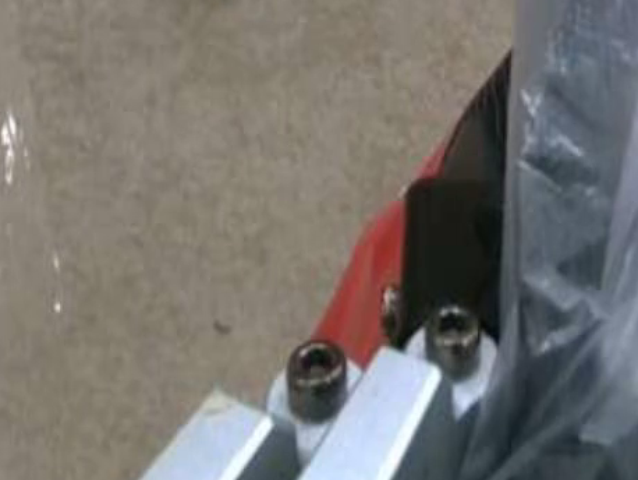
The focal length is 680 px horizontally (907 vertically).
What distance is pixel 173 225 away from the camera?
540mm

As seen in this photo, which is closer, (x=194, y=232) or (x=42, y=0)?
(x=194, y=232)

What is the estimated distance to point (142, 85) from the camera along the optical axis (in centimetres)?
58.4

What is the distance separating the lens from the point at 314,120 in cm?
59.0

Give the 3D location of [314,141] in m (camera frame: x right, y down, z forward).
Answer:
(-0.002, -0.062, 0.581)

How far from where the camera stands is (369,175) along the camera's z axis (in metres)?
0.575

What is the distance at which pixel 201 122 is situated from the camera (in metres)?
0.576

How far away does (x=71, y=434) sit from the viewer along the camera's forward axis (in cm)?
47.9

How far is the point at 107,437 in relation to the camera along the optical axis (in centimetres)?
48.0

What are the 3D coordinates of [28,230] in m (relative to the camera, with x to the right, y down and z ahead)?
(-0.201, -0.006, 0.528)

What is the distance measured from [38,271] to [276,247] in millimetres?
163

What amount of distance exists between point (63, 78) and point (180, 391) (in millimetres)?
220

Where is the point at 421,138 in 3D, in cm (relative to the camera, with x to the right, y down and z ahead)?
(9.1, -6.6, 59.5)

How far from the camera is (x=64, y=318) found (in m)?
0.506

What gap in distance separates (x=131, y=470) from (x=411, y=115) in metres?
0.307

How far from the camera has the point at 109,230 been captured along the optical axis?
534mm

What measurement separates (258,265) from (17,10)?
26.1cm

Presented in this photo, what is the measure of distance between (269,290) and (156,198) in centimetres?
10.2

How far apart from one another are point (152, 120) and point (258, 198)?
0.321 feet
